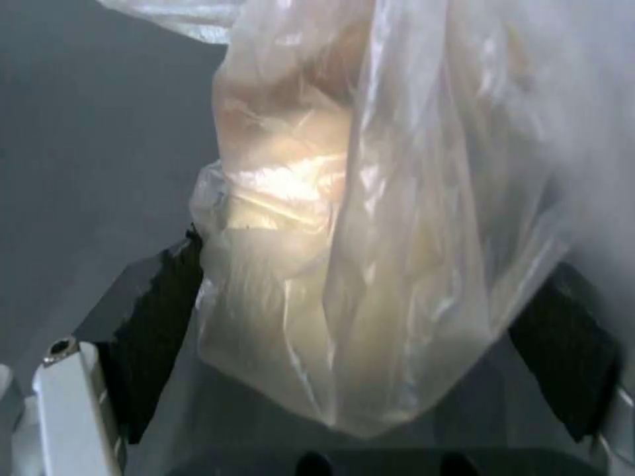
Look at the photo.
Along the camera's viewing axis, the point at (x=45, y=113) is 141 millimetres out.
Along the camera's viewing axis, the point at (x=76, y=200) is 120 millimetres out.
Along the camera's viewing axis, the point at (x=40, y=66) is 157 millimetres out.
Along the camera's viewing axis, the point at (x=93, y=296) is 102 millimetres out.
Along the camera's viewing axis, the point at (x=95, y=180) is 124 millimetres out.
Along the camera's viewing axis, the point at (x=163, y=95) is 149 millimetres out.
